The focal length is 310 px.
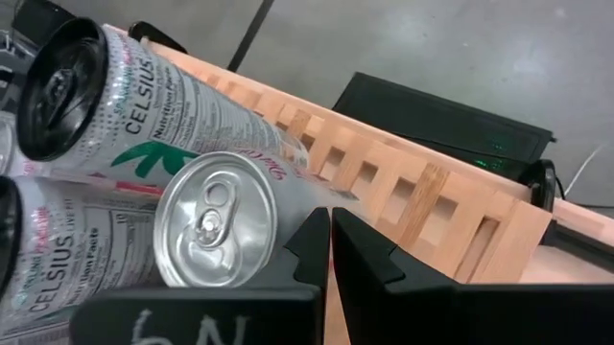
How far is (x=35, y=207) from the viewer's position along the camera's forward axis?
107 millimetres

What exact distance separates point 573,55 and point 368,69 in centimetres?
69.1

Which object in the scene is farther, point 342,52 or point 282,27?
point 282,27

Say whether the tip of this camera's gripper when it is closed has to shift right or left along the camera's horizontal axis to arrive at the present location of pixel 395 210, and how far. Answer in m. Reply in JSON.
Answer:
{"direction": "right", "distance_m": 0.049}

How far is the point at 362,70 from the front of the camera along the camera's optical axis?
1.335m

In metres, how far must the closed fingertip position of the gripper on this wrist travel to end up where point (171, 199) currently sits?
0.061

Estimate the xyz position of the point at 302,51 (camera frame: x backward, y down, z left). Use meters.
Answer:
(-1.490, -0.566, 0.011)

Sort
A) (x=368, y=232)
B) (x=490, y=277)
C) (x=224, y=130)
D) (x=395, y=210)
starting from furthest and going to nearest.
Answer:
1. (x=395, y=210)
2. (x=490, y=277)
3. (x=224, y=130)
4. (x=368, y=232)

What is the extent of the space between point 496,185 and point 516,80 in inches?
39.18

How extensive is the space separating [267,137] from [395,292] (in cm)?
13.6

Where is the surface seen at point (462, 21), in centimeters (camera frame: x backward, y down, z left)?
(-120.1, -57.6, -61.4)

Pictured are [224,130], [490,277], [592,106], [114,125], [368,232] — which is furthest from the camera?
[592,106]

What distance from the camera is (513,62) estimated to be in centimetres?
109.5

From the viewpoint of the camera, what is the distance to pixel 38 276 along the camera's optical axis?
4.10 inches

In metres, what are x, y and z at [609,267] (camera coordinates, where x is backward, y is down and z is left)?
(-0.265, 0.084, -0.261)

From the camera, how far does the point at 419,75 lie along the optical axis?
122.8cm

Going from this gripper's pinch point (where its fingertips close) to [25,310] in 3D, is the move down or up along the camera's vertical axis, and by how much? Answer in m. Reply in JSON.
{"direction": "down", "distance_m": 0.031}

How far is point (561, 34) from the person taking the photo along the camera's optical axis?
1.050 meters

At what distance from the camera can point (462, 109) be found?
27.08 inches

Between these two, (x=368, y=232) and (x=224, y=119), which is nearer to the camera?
(x=368, y=232)

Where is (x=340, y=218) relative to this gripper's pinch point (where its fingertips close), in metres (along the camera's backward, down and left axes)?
(0.016, -0.004, 0.000)

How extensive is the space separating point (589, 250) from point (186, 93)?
13.56 inches

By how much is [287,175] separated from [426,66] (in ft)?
4.184

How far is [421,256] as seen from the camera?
191 millimetres

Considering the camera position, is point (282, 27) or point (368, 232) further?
point (282, 27)

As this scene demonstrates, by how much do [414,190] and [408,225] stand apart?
23 millimetres

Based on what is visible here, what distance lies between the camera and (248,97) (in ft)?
0.896
